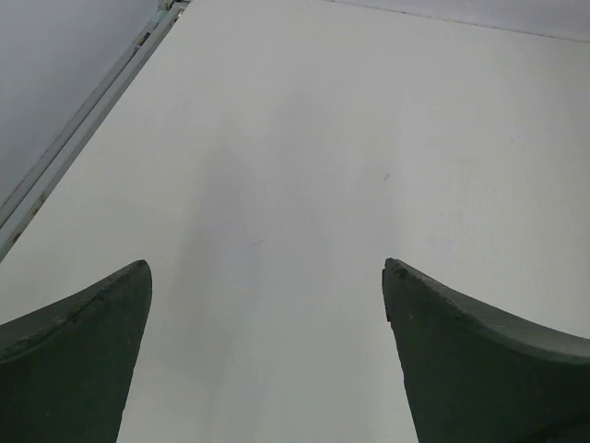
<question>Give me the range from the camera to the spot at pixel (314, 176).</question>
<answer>30.8cm.</answer>
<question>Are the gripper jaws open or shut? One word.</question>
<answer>Open</answer>
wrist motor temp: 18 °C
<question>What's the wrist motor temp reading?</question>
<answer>The wrist motor is reading 18 °C.</answer>
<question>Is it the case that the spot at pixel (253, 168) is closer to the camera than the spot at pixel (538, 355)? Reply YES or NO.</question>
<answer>NO.</answer>
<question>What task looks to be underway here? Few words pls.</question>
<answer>None clear, gripper over bare surface</answer>
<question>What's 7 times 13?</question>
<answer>It's 91</answer>
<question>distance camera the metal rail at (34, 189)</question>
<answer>30.4cm.</answer>
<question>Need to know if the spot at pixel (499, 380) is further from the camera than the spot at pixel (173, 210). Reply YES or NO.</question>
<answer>NO.</answer>
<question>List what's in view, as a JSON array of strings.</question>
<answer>["white flat surface", "grey metal rail", "two dark gripper fingers"]</answer>
